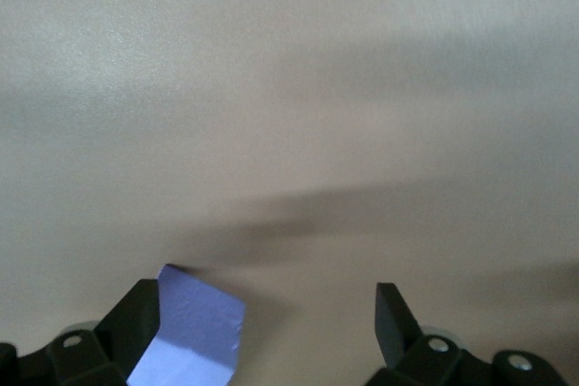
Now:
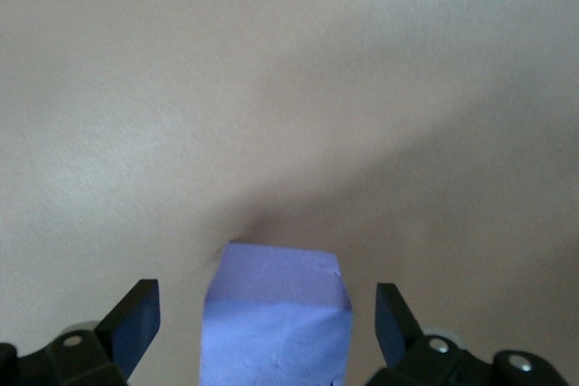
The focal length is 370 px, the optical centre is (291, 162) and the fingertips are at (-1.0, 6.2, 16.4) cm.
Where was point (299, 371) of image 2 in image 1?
out of view
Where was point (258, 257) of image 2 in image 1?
[184, 289]
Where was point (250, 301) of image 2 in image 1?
[164, 340]
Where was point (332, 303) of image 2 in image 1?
[222, 359]
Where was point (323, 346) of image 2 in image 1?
out of view
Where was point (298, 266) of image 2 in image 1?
[210, 310]
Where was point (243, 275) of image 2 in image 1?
[167, 308]
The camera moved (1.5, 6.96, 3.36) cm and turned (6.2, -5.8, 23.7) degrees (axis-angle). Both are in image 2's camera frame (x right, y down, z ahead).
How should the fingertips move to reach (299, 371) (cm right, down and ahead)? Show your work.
In image 1: out of view, so can't triangulate
Depth by eye ≈ 14.7 cm
Right of the camera = (x - centre x) · depth / focal length = (299 - 291) · 14.7 / 370 = 0.3 cm
Down from the camera = (y - centre y) · depth / focal length = (371 - 162) · 14.7 / 370 = 8.3 cm
Offset = (right, down, depth) - fingertips = (0.3, 8.3, 14.7) - (-1.0, 6.2, 16.4) = (1.3, 2.1, -1.7) cm
Would closing now pinch that exact spot? no
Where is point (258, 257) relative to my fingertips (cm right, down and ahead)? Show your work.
In image 1: (184, 289)
Lens distortion: small
With the camera's turn undone = (184, 289) rotated by (-6.2, 5.8, -23.7) degrees = (288, 358)
Disparity in y = 358 - 257 = 101 px
Pixels from centre = 358 - 162 = 196 px
Depth = (focal length · move down - pixels from centre · move ahead) / disparity = (370 · 6.96 - 196 · 3.36) / 101 = (2575.2 - 658.56) / 101 = 1916.64 / 101 = 19.0 cm
Right of the camera = (x - centre x) · depth / focal length = (258 - 291) · 19.0 / 370 = -1.7 cm
Down from the camera = (y - centre y) · depth / focal length = (257 - 162) · 19.0 / 370 = 4.9 cm
Offset = (right, down, depth) - fingertips = (-1.7, 4.9, 19.0) - (-1.0, 6.2, 16.4) = (-0.7, -1.3, 2.6) cm
Would closing now pinch that exact spot? no
